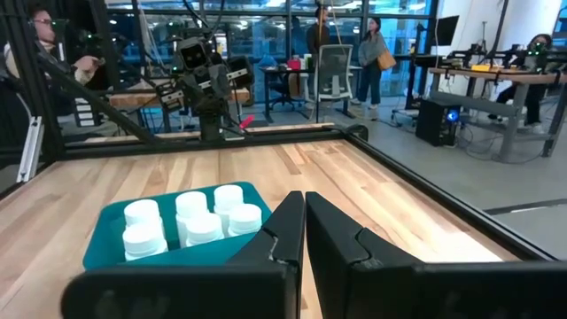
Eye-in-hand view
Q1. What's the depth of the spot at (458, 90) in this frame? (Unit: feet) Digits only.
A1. 12.0

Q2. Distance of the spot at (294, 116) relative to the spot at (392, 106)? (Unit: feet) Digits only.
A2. 5.9

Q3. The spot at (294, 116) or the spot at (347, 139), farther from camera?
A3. spot at (294, 116)

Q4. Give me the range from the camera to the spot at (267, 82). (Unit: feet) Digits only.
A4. 14.4

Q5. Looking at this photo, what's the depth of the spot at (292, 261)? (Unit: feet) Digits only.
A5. 0.2

